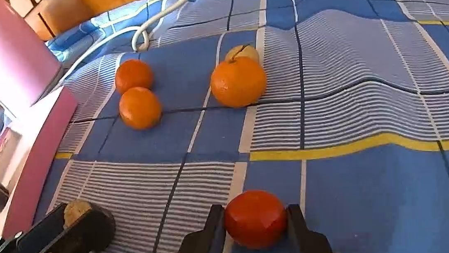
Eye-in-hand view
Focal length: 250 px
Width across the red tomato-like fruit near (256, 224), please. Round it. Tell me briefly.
The red tomato-like fruit near (256, 224): about 3 cm.

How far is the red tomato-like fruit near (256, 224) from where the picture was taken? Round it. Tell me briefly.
Close to 11 cm.

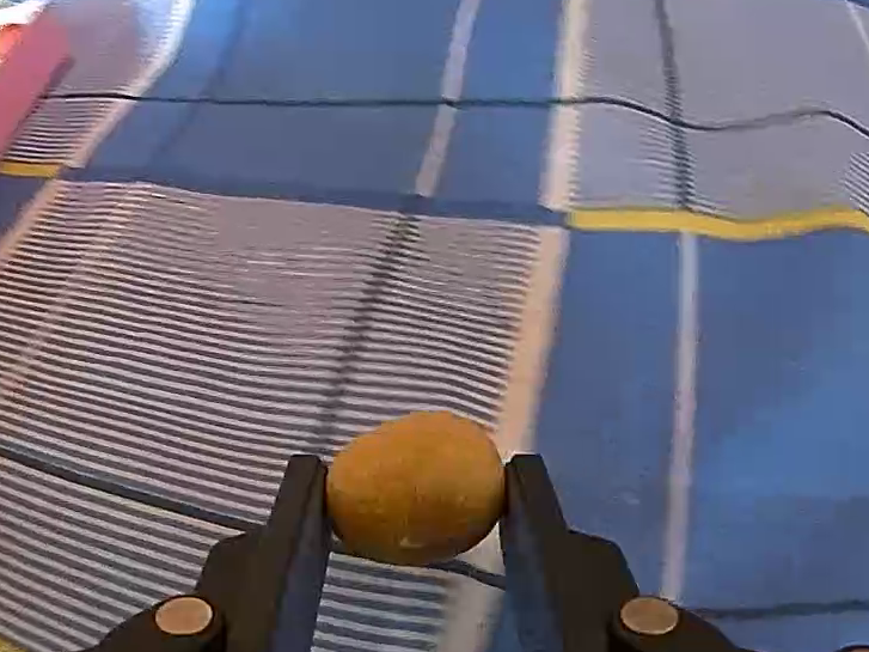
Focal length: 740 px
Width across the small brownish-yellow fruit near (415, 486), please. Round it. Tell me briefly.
The small brownish-yellow fruit near (415, 486): about 3 cm.

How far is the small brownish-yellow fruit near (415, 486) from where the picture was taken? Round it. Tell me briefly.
Close to 11 cm.

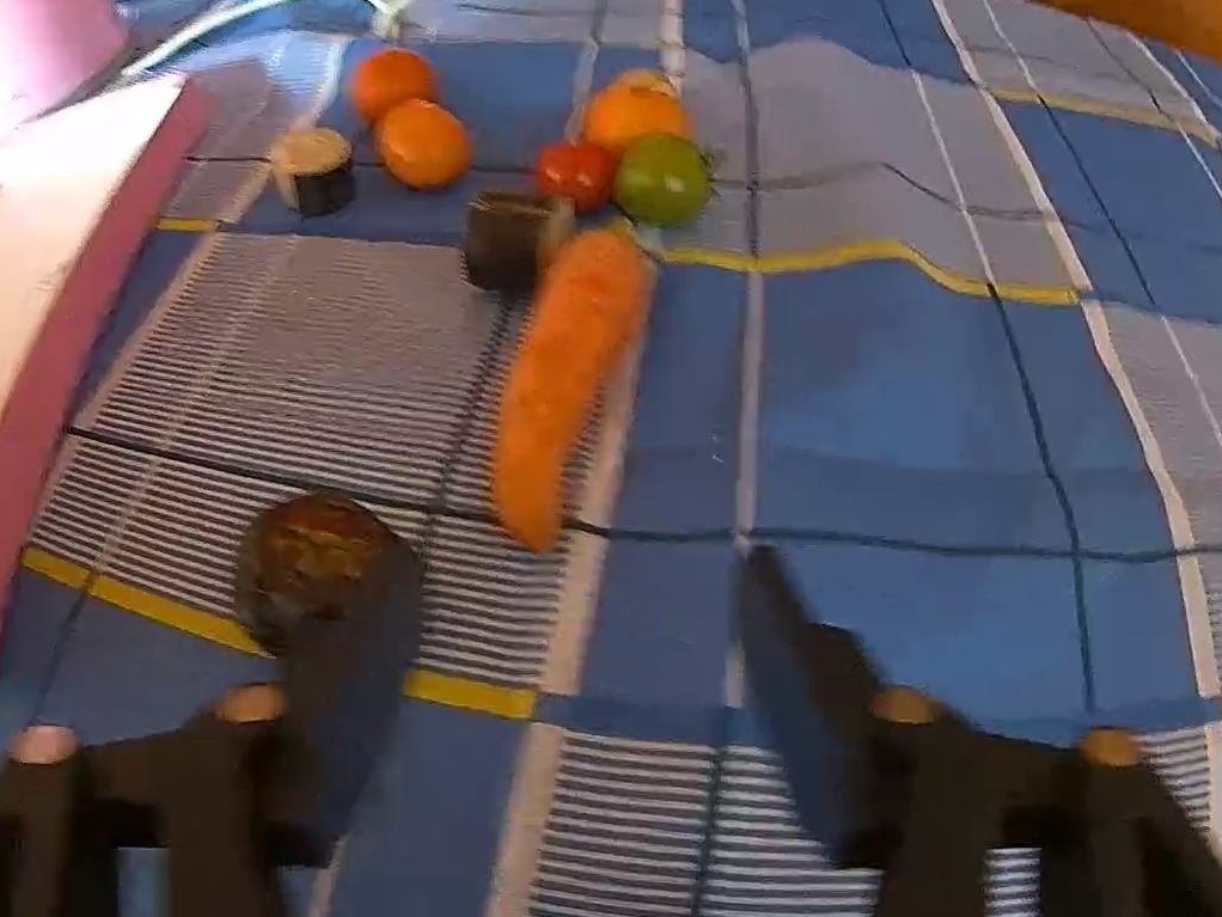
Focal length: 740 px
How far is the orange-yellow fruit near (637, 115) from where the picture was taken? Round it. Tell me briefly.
Close to 27 cm.

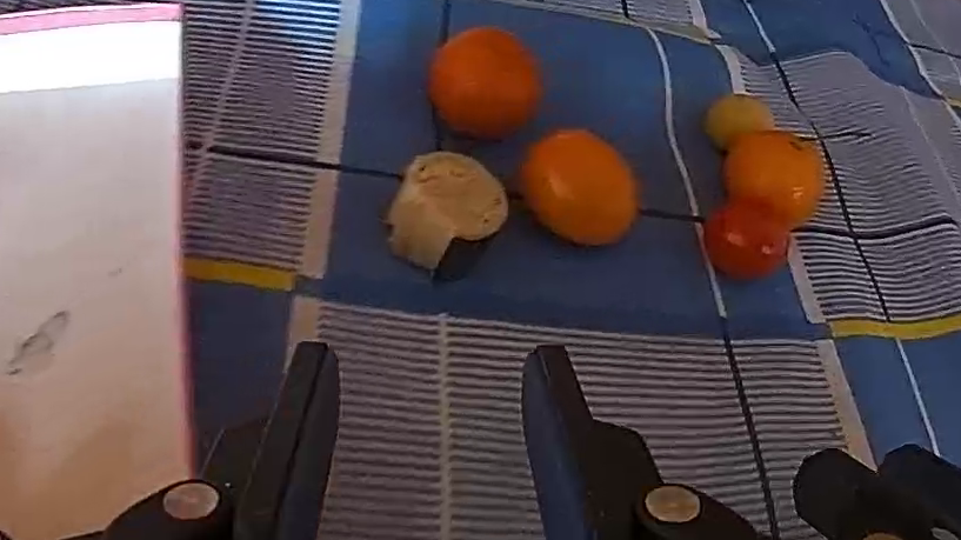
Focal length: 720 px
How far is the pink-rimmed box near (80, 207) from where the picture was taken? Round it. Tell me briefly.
Close to 20 cm.

